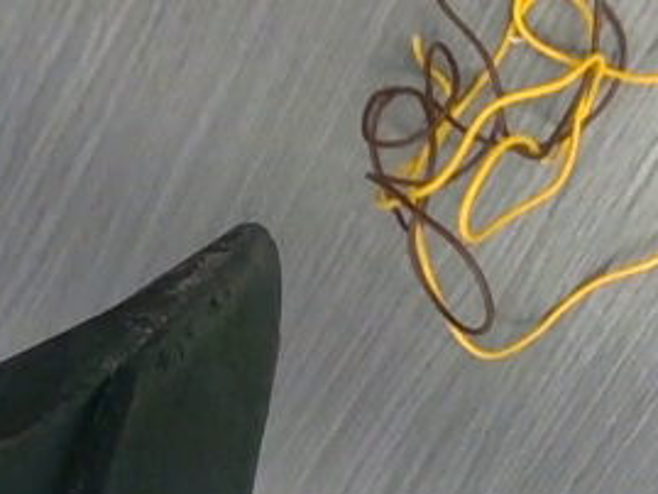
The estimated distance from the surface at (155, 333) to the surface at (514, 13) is 19 centimeters.
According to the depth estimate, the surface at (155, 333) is 11 centimeters from the camera.
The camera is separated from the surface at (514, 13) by 27 centimeters.
